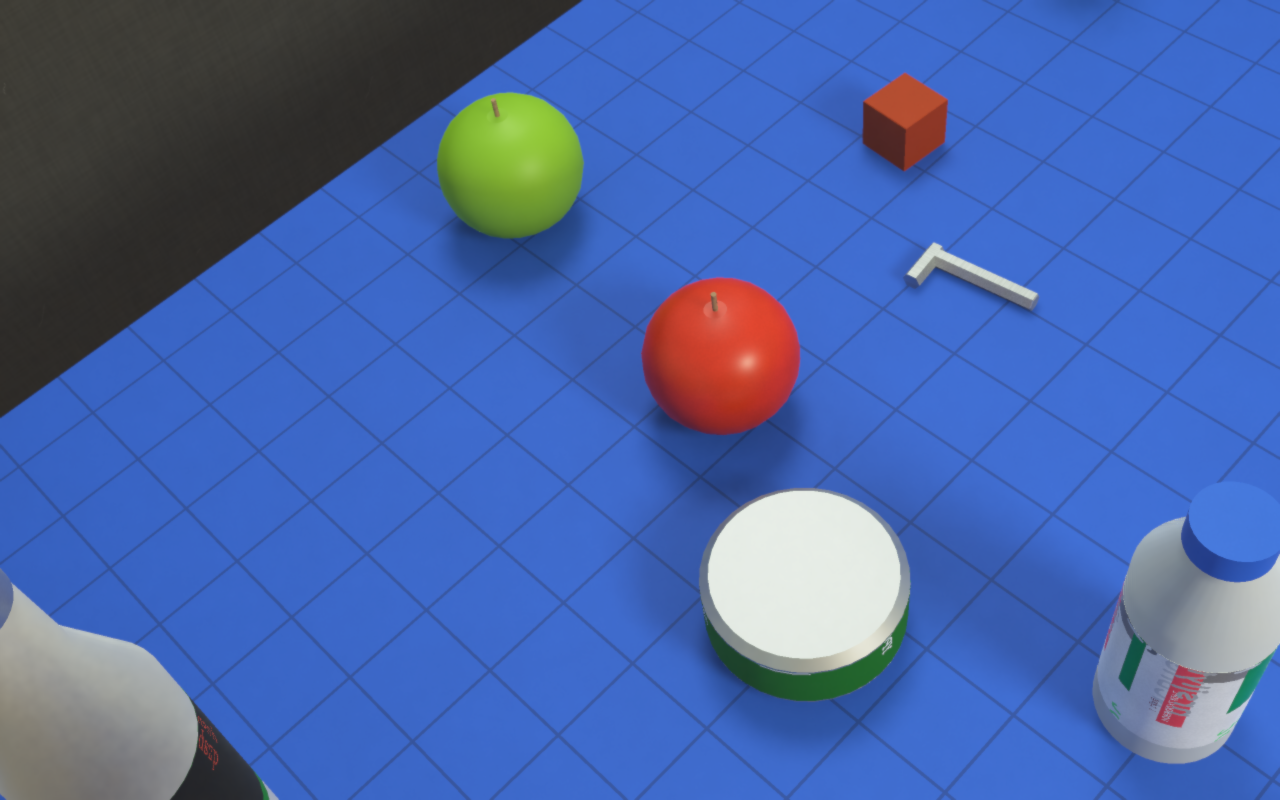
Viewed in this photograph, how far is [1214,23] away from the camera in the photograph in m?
0.782

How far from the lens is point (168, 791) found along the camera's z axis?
455 mm

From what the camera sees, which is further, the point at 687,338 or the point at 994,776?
the point at 687,338

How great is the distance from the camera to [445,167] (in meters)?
0.710

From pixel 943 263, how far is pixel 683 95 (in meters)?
0.193

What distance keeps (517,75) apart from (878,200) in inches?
9.13

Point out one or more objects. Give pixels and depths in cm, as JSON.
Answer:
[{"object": "can", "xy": [805, 594], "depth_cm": 56.4}, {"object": "bottle", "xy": [1193, 626], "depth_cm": 46.7}]

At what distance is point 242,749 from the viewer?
0.591 m

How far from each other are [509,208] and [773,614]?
258mm

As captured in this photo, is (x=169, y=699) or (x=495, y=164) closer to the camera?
(x=169, y=699)

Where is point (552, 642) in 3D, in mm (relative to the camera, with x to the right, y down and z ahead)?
(-37, 103, 604)

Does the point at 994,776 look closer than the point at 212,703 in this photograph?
Yes

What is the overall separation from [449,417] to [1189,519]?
1.159 ft

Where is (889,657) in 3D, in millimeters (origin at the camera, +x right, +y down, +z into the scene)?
(100, 104, 570)

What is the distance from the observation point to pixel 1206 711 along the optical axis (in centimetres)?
50.3

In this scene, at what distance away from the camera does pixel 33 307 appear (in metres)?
1.123

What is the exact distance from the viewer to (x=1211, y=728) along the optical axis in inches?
20.34

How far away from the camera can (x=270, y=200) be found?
124.0cm
